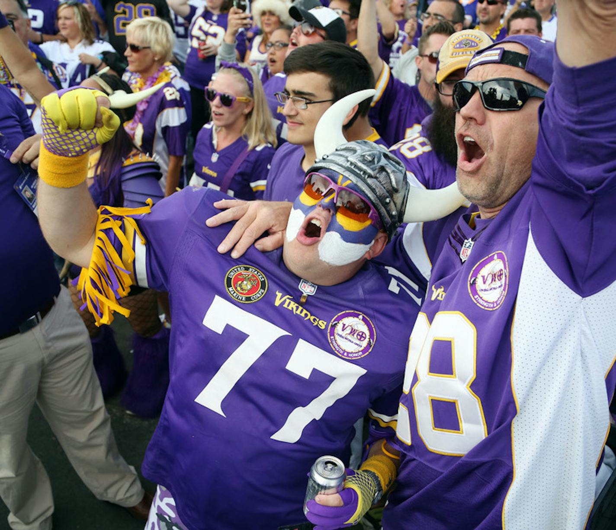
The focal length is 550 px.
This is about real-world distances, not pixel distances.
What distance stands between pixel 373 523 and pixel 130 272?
1.57 meters

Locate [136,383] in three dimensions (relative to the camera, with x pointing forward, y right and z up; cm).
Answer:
(391, -122, -84)

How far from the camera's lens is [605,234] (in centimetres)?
124

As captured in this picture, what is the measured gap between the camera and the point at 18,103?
283 cm

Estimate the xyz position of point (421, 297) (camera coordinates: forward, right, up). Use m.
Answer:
(2.00, 0.41, -0.12)

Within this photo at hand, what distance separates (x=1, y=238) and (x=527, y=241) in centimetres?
221

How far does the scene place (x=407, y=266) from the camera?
7.02 feet

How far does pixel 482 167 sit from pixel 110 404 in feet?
11.2

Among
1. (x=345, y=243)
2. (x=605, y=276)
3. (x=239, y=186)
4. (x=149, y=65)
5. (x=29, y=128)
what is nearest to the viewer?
(x=605, y=276)

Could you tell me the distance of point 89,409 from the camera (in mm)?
2941

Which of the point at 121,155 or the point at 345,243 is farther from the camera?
the point at 121,155

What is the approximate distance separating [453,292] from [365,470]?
2.30 feet

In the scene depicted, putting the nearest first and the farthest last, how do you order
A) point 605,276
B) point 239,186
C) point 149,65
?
point 605,276 < point 239,186 < point 149,65

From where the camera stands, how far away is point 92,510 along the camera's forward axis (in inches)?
127

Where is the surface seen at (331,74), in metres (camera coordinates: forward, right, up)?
(3.15, 0.13, 1.09)

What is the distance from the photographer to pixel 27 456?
2834 mm

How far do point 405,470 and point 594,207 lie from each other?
1.03 metres

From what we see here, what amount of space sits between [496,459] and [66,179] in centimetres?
153

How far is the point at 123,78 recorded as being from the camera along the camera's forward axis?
5.80 metres

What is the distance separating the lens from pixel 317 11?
4.29 meters

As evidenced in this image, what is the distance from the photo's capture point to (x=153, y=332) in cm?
393

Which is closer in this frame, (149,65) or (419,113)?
(419,113)

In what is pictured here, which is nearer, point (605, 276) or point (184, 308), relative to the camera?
point (605, 276)
